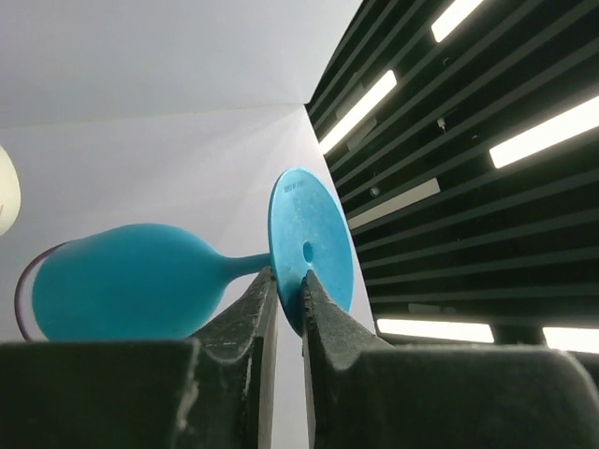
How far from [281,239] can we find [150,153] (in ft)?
2.887

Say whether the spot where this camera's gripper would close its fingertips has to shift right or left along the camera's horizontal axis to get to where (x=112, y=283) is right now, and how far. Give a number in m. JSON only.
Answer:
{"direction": "left", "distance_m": 0.069}

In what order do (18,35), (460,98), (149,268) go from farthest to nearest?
(460,98) > (18,35) > (149,268)

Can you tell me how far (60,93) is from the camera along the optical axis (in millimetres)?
777

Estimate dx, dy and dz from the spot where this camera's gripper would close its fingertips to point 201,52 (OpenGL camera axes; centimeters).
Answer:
(-19.4, 39.4, -63.4)

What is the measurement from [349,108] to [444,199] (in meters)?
1.207

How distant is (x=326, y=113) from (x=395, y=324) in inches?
75.85

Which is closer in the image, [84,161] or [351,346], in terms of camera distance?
[351,346]

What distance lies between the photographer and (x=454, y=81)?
6.627 feet

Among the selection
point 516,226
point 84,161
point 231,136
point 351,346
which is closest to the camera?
point 351,346

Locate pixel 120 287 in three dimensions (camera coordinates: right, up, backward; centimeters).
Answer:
(-6.8, -2.4, -14.4)

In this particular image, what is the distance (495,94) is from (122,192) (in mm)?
1788

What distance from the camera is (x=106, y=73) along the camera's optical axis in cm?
76.0

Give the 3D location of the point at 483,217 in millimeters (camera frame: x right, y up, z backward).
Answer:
(1046, 52, -1997)

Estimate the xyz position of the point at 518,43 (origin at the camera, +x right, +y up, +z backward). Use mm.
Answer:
(1033, 838, -1652)

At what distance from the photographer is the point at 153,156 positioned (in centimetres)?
91.8

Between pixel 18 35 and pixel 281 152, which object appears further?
pixel 281 152

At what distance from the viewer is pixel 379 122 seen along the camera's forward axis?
8.758 ft

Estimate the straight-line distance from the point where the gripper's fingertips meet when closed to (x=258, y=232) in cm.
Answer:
78.9

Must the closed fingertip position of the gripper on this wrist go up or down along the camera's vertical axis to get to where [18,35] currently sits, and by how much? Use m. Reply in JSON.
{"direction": "up", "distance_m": 0.346}

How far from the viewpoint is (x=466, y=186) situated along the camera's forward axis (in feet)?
6.585

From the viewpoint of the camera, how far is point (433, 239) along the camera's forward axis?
2.388m

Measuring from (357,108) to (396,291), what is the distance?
1445 mm

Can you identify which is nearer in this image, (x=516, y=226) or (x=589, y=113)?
(x=589, y=113)

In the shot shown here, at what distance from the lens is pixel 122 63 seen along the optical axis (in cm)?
74.7

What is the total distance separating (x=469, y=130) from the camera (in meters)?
1.954

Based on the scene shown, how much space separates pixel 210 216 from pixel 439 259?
1.882m
